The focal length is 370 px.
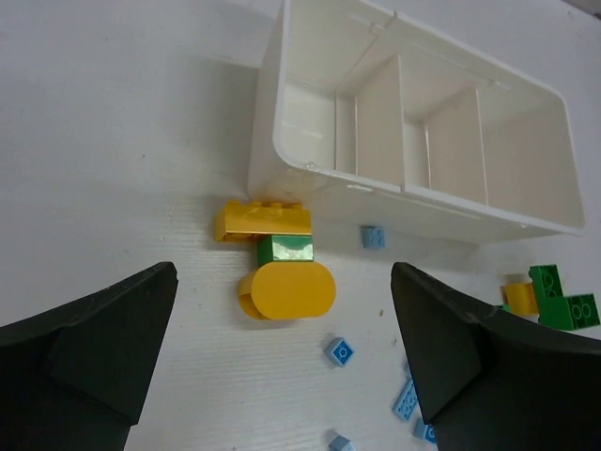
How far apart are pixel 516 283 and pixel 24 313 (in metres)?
0.433

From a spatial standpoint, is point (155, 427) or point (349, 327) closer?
point (155, 427)

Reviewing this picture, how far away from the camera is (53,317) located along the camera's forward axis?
0.088 metres

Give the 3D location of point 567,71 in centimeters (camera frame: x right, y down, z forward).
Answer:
(40.7, -24.4, 55.7)

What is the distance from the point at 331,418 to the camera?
27.2cm

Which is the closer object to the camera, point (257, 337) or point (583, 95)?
point (257, 337)

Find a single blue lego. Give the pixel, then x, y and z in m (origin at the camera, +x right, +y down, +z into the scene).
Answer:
(374, 237), at (0.062, 0.006, 0.316)

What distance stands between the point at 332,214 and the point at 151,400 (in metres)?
0.181

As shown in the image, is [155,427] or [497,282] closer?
[155,427]

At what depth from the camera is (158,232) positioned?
250 millimetres

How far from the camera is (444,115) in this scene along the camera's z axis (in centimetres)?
35.7

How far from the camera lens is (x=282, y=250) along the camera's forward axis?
252 millimetres

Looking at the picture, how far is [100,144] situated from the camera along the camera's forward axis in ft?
0.811

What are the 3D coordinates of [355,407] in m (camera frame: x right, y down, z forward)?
(0.041, 0.136, 0.282)

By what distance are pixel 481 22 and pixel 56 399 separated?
0.591 m

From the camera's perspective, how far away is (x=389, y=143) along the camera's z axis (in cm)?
28.7

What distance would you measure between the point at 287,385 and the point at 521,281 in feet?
0.953

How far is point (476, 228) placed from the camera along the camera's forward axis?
12.13 inches
